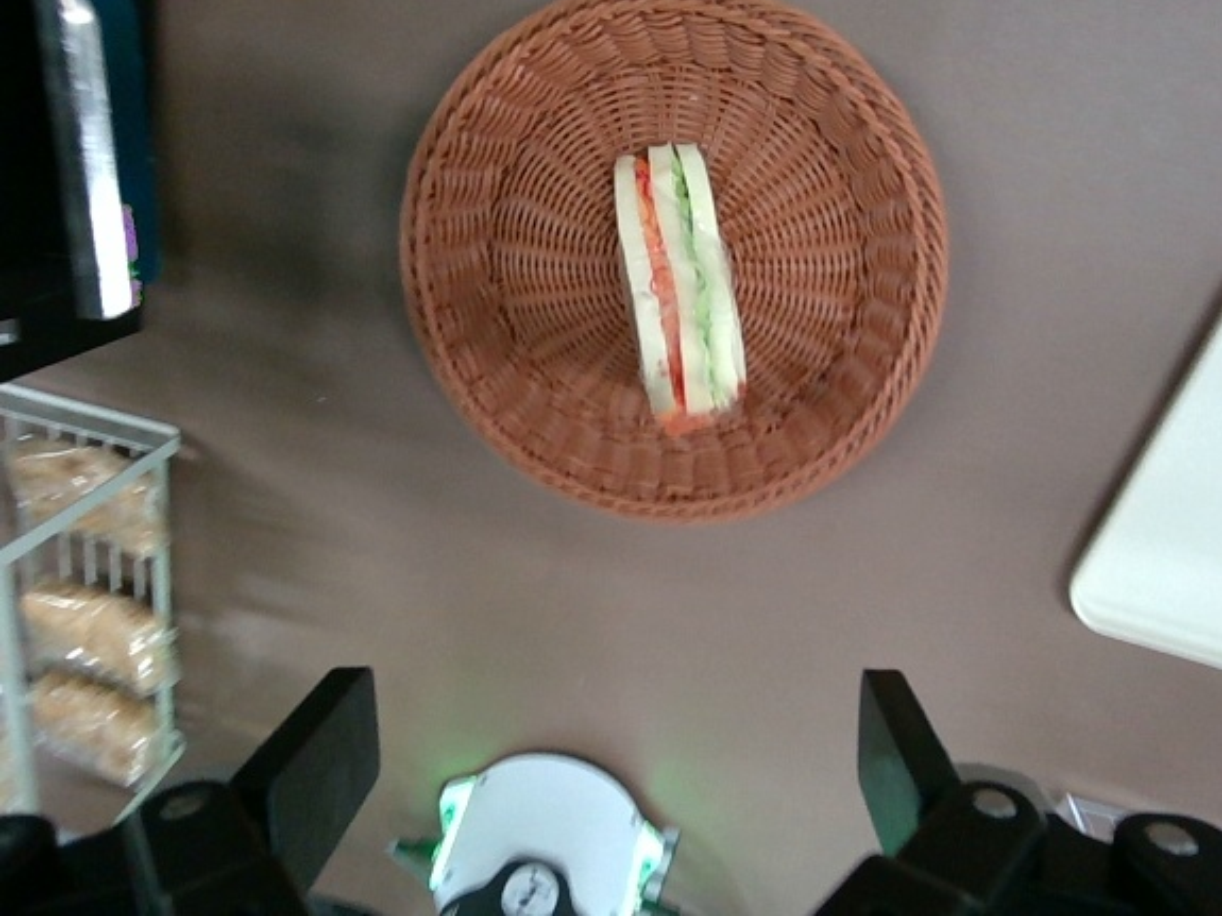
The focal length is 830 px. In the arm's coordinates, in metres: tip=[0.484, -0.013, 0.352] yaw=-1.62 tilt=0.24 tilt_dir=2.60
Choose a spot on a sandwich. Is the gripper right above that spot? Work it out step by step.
Sandwich: at (681, 279)
Going straight down, the gripper lands at: (717, 331)
Offset right in the picture ≈ -0.019 m
Offset up in the picture ≈ 0.021 m
Picture right, in the arm's axes = (cos(yaw), sin(yaw)) = (cos(-1.62), sin(-1.62)) = (-0.049, -0.999)
Picture up, in the arm's axes = (-sin(yaw), cos(yaw)) = (0.999, -0.049)
Move = offset right · picture right + offset up · picture up = -0.019 · (-0.049, -0.999) + 0.021 · (0.999, -0.049) = (0.022, 0.018) m
Target = tip + move = (0.484, -0.013) + (0.022, 0.018) = (0.506, 0.005) m
Distance to move = √(0.022² + 0.018²) = 0.028 m
Lined up (within 0.02 m)? 0.028 ≥ 0.02, so no
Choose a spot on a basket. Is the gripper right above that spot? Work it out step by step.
Basket: at (853, 151)
Going straight down, the gripper lands at: (717, 331)
Offset right in the picture ≈ 0.065 m
Offset up in the picture ≈ 0.077 m
Picture right, in the arm's axes = (cos(yaw), sin(yaw)) = (cos(-1.62), sin(-1.62)) = (-0.049, -0.999)
Picture up, in the arm's axes = (-sin(yaw), cos(yaw)) = (0.999, -0.049)
Move = offset right · picture right + offset up · picture up = 0.065 · (-0.049, -0.999) + 0.077 · (0.999, -0.049) = (0.074, -0.069) m
Target = tip + move = (0.484, -0.013) + (0.074, -0.069) = (0.558, -0.082) m
Distance to move = √(0.074² + (-0.069)²) = 0.101 m
Lined up (within 0.02 m)? 0.101 ≥ 0.02, so no
